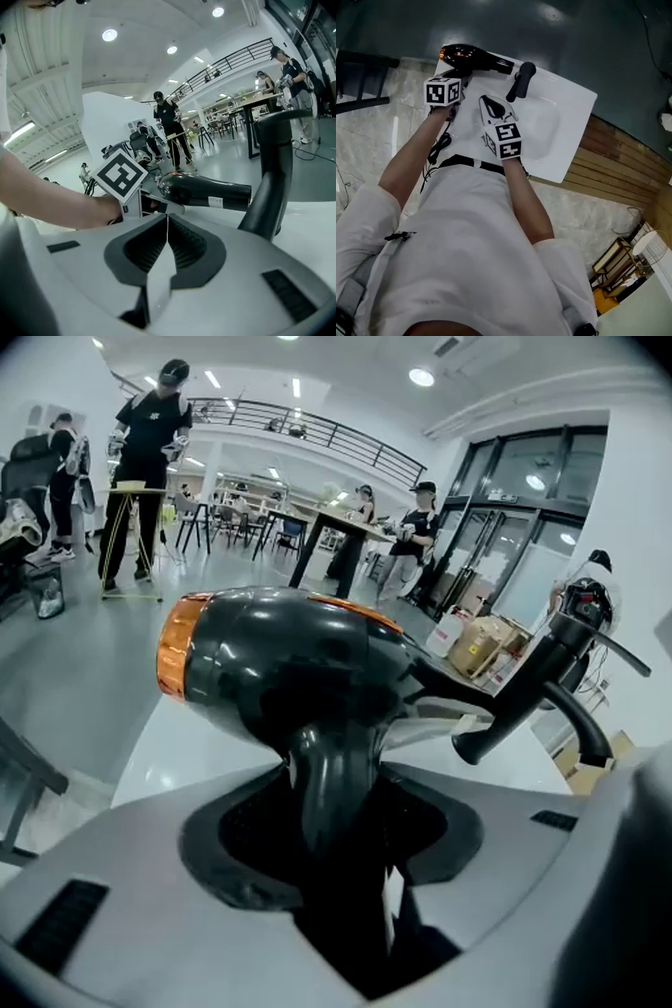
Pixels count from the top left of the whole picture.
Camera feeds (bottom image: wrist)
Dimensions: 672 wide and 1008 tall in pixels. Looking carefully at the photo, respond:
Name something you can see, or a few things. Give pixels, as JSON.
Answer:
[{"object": "handle", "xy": [331, 783]}]

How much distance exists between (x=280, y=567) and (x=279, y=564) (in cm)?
16.6

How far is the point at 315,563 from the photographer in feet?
8.685

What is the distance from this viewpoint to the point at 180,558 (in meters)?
1.652

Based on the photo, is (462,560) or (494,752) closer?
(494,752)

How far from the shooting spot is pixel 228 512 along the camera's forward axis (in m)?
2.557

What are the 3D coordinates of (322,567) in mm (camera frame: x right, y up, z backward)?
(-197, 1541, -2685)

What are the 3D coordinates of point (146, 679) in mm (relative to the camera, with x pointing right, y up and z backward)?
(-750, -35, -595)

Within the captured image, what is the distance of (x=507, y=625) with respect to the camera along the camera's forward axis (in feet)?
5.753

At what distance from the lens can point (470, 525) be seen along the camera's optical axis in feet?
9.587

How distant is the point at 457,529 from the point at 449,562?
73.2 cm

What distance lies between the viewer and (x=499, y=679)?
5.300ft

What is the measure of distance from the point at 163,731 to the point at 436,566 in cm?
489.9

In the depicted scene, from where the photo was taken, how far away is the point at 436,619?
3.642m

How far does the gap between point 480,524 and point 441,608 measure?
1.858 meters

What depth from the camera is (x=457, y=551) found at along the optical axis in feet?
10.668
